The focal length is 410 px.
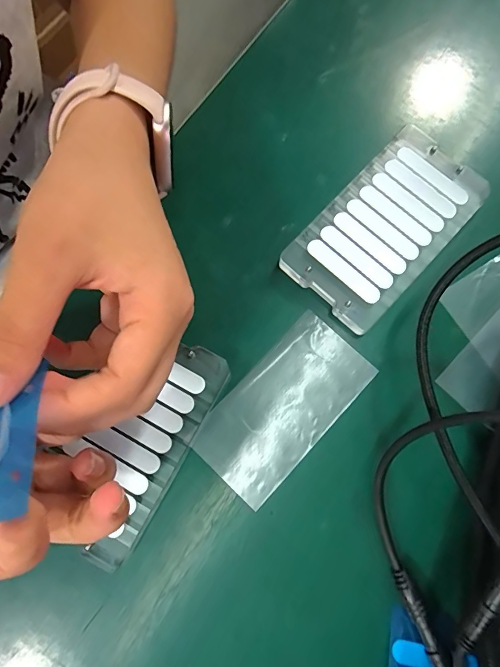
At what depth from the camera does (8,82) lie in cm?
20.9

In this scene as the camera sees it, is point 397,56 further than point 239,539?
Yes

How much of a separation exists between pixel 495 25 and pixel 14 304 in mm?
353

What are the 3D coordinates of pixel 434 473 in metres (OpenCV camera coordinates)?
(0.102, 0.078, 0.227)

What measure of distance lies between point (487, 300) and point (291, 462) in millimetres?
154

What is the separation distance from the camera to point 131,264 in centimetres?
15.0

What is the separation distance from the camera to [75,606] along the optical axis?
0.708 ft

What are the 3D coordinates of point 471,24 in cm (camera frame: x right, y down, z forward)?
(15.4, -21.3, 28.3)

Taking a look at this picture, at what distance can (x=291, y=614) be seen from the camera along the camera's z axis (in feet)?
0.689

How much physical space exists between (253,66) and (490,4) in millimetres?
176

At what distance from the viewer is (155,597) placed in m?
0.217

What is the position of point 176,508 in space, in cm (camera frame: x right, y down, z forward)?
(-4.0, 9.6, 22.5)

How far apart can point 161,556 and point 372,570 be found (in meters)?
0.112

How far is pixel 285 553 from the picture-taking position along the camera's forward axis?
8.56 inches

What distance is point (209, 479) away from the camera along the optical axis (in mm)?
229

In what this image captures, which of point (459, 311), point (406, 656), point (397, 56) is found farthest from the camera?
point (397, 56)

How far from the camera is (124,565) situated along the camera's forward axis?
8.55 inches

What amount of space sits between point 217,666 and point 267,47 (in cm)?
37.3

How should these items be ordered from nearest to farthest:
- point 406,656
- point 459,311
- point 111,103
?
point 111,103
point 406,656
point 459,311

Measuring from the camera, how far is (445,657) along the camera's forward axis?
0.198 meters

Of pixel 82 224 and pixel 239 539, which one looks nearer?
pixel 82 224

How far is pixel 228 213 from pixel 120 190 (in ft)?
0.356

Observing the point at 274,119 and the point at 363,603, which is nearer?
the point at 363,603
